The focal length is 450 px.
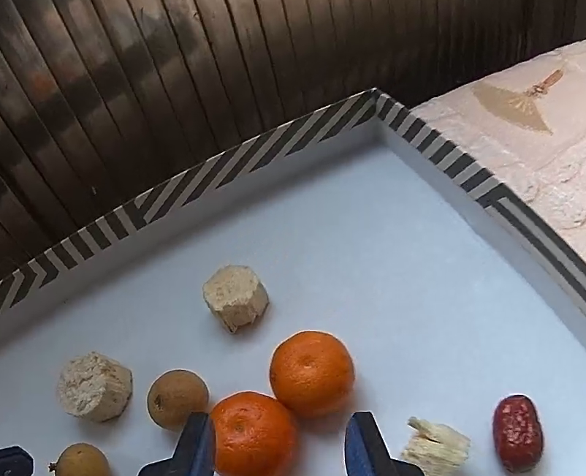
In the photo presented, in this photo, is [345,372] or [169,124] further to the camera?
[169,124]

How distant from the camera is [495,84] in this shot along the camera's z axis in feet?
0.99

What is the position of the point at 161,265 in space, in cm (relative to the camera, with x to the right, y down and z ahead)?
(-7.0, 1.3, 23.4)

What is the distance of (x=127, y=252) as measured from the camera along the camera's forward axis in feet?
0.77

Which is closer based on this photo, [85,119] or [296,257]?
[296,257]

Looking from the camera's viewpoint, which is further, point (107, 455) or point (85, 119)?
point (85, 119)

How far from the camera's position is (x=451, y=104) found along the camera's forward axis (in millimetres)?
289

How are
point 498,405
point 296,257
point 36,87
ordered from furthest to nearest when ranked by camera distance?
point 36,87 → point 296,257 → point 498,405

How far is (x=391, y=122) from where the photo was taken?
0.802 feet

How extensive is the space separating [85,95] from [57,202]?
0.08 m

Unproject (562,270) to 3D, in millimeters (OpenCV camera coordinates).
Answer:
(113, 9, 164)

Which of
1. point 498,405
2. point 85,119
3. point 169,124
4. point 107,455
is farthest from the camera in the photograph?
point 169,124

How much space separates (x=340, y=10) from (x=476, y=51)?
216mm

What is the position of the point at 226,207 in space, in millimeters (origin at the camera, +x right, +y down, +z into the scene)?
(-36, -17, 248)

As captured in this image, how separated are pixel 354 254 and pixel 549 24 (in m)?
0.54

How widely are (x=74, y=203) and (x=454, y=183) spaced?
10.53 inches

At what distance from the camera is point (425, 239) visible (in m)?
0.21

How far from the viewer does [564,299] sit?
167 mm

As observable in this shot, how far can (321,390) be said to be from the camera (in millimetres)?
151

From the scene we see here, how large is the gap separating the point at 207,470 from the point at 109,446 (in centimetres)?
10.5

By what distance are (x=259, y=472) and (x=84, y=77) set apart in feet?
0.88

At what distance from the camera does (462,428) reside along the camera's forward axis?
0.501 feet

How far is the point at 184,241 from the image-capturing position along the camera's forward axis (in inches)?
9.52
